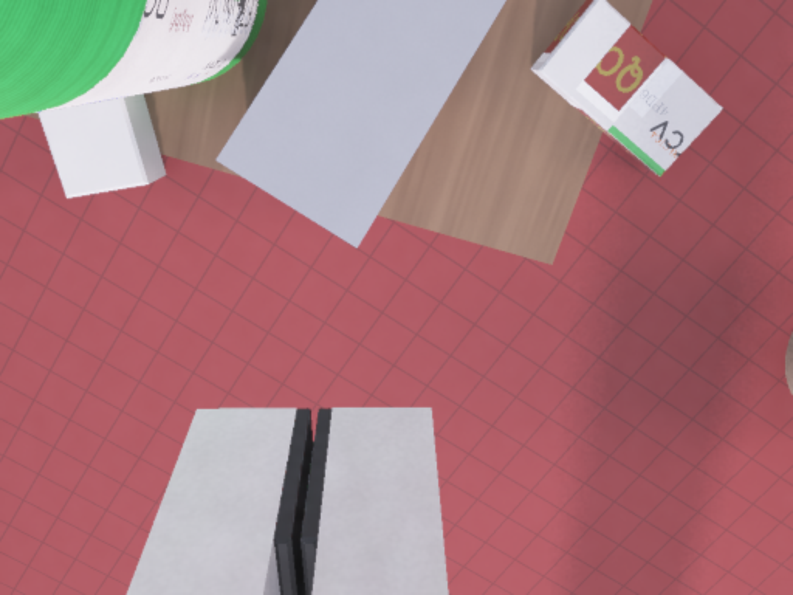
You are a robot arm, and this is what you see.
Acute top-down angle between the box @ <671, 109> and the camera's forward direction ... 56 deg
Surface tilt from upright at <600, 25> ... 90 deg
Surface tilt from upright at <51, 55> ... 29 deg
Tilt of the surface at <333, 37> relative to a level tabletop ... 25 deg
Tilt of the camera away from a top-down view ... 20 deg
